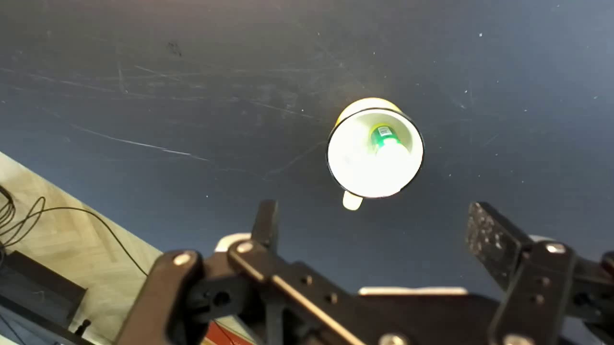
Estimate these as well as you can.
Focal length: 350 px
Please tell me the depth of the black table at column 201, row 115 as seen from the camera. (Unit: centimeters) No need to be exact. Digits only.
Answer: 44
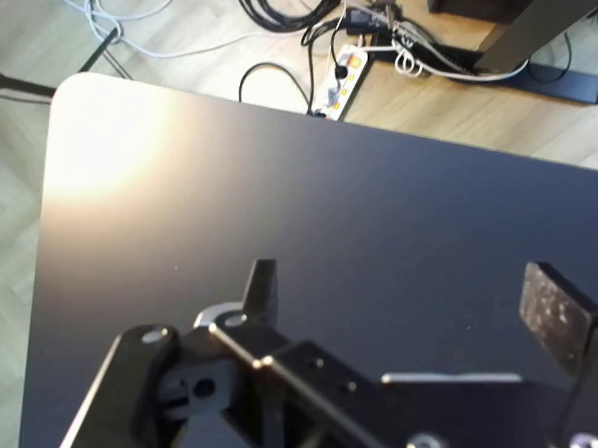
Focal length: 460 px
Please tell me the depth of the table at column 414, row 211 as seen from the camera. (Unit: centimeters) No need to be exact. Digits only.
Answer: 54
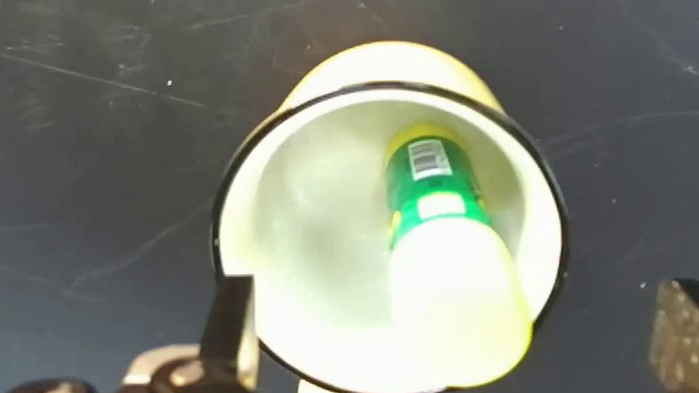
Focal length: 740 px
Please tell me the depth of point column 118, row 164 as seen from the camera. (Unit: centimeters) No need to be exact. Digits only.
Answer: 29
